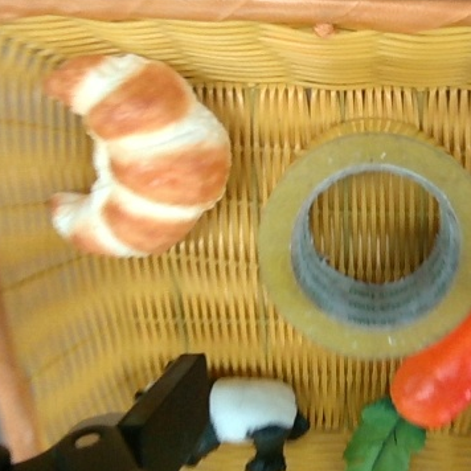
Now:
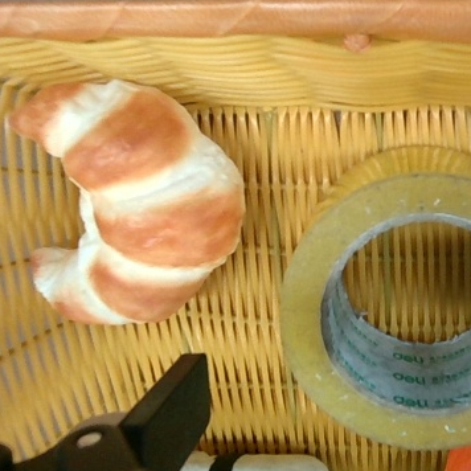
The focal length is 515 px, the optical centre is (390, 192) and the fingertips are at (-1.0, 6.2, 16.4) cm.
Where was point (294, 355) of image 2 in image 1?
[268, 277]
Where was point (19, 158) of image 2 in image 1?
[44, 116]
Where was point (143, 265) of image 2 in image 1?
[149, 201]
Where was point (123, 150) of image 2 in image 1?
[138, 108]
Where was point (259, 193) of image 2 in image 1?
[242, 154]
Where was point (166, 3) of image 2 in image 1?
out of view
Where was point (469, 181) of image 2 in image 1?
[408, 140]
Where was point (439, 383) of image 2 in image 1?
[386, 309]
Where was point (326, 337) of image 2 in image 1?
[294, 264]
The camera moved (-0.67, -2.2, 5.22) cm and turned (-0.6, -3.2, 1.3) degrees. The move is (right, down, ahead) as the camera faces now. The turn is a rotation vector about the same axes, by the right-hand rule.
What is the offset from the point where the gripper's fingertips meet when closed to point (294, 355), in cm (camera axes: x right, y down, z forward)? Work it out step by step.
Match in image 1: (268, 277)
Lens distortion: small
With the camera's turn undone = (268, 277) rotated by (0.6, 3.2, -1.3) degrees = (300, 273)
Disparity in y = 273 − 355 = -82 px
Pixels from centre = 273 − 192 = 81 px
Depth = (focal length × move down − pixels from centre × move ahead) ÷ disparity = (515 × (-2.2) − 81 × 5.22) ÷ (-82) = (-1133 − 422.82) ÷ (-82) = -1555.82 ÷ (-82) = 19.0 cm
Right of the camera = (x − centre x) × depth ÷ focal length = (294 − 390) × 19.0 ÷ 515 = -3.5 cm
Down from the camera = (y − centre y) × depth ÷ focal length = (355 − 192) × 19.0 ÷ 515 = 6.0 cm
Offset = (right, down, depth) − fingertips = (-3.5, 6.0, 19.0) − (-1.0, 6.2, 16.4) = (-2.5, -0.2, 2.6) cm
If I closed now, would that point be between the fingertips? no
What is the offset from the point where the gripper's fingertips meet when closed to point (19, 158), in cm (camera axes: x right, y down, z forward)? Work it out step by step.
Match in image 1: (44, 116)
Lens distortion: small
With the camera's turn undone = (44, 116) rotated by (0.6, 3.2, -1.3) degrees = (82, 121)
Disparity in x = 82 − 19 = 63 px
Pixels from centre = 82 − 390 = -308 px
Depth = (focal length × move right − pixels from centre × move ahead) ÷ disparity = (515 × (-0.67) − (-308) × 5.22) ÷ 63 = (-345.05 − (-1607.76)) ÷ 63 = 1262.71 ÷ 63 = 20.0 cm
Right of the camera ≈ -14.6 cm
Down from the camera ≈ -1.3 cm
Offset = (right, down, depth) − fingertips = (-14.6, -1.3, 20.0) − (-1.0, 6.2, 16.4) = (-13.6, -7.5, 3.6) cm
If I closed now, would that point be between the fingertips? no
